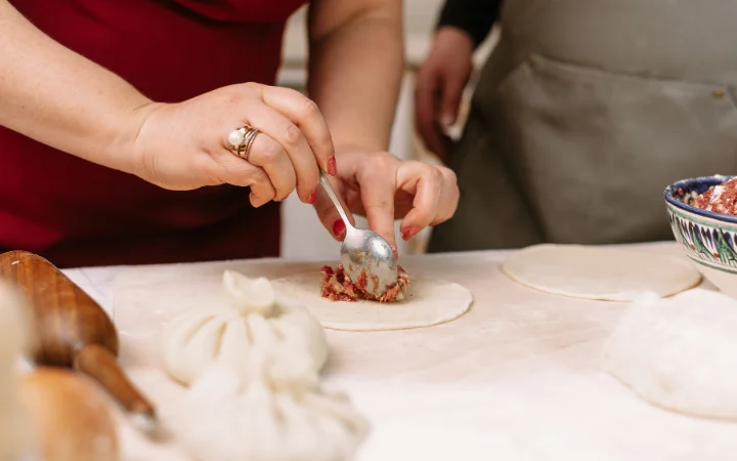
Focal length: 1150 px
Ignore everything else; how wide is the metal spoon?
3.2 cm, roughly.
Give me the longest visible dimension of the flour dusted dough at 600,273.
Probably 14.5 cm.
What's the overall length of the pleated dumpling at 245,336?
It comes to about 8.9 cm.
Measure the raw meat filling at 358,287 for me, longest side.
Maybe 5.5 cm.
Which of the flour dusted dough at 600,273 and the pleated dumpling at 245,336 is at the front, depth-wise?
The pleated dumpling, I think.
Quick one: depth of the raw meat filling at 358,287?
76.4 cm.
